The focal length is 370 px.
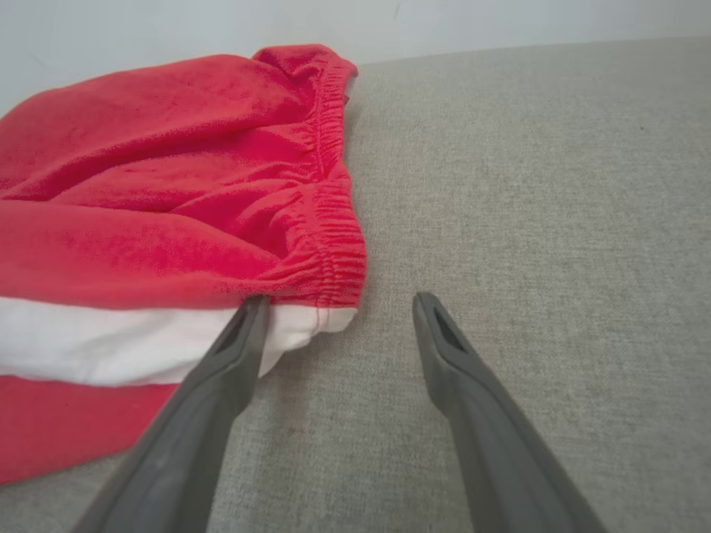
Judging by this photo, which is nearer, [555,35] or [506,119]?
[506,119]

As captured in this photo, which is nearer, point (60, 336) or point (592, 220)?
point (60, 336)

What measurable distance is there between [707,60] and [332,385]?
308mm

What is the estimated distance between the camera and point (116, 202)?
0.139 meters

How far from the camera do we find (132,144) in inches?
6.14

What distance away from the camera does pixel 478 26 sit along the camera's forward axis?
0.411 metres

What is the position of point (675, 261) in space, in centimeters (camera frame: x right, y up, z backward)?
(11.4, 0.2, -12.6)

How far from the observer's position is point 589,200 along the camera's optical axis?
5.87 inches

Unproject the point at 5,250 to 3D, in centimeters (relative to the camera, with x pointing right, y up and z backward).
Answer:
(-11.5, 0.5, -11.5)

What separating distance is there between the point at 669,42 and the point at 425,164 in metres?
0.224

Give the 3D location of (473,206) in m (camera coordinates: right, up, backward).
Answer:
(0.051, 0.026, -0.156)

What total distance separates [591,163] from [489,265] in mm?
79

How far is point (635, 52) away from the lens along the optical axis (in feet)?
0.776

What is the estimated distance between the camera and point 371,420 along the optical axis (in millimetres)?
112

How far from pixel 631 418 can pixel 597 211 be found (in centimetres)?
8.1

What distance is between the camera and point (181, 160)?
16.2 centimetres

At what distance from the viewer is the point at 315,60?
19.6 cm

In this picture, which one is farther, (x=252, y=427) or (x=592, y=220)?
(x=592, y=220)

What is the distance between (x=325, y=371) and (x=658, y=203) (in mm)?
147

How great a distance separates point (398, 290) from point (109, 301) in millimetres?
92

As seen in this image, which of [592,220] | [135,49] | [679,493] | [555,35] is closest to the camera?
[679,493]

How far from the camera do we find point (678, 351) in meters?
0.108

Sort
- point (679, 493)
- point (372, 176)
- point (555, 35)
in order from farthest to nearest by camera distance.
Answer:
point (555, 35) → point (372, 176) → point (679, 493)
